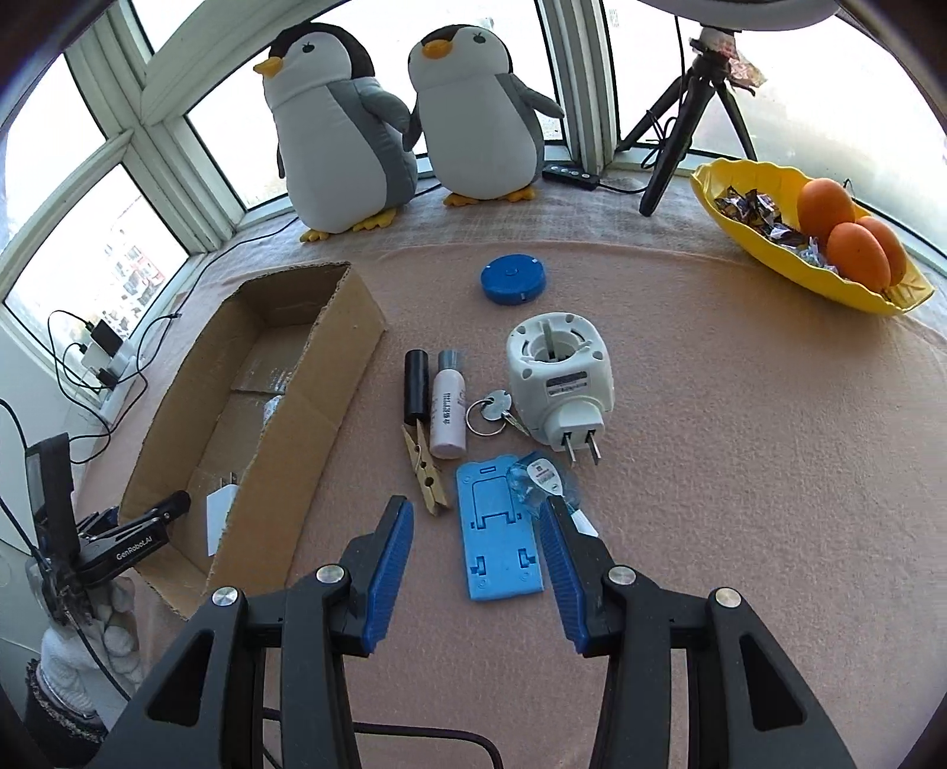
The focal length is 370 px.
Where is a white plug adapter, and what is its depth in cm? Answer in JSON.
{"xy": [559, 372], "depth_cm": 16.4}
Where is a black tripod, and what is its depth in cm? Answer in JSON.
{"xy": [681, 136], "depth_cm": 21.9}
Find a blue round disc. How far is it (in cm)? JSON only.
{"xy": [513, 278], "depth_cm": 25.9}
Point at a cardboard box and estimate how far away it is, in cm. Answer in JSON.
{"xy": [332, 379], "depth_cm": 22.2}
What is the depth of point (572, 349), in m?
0.191
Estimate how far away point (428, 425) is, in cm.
22.0
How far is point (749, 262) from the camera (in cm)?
23.3
